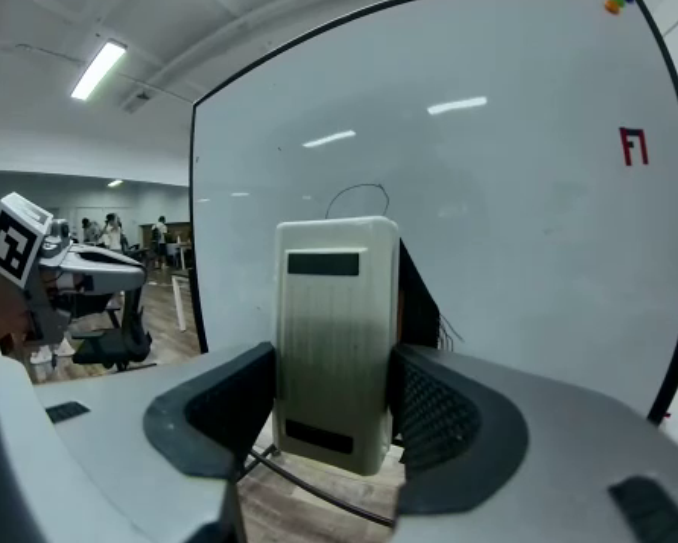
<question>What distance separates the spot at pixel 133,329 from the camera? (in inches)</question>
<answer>53.5</answer>
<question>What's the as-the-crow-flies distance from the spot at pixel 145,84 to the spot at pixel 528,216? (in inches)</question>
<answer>165.4</answer>
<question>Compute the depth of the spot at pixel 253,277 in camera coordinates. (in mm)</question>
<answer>562</answer>
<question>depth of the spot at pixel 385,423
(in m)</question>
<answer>0.090</answer>
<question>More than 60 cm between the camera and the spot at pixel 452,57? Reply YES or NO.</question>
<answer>NO</answer>
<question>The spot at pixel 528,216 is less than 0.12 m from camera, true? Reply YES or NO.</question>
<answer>NO</answer>
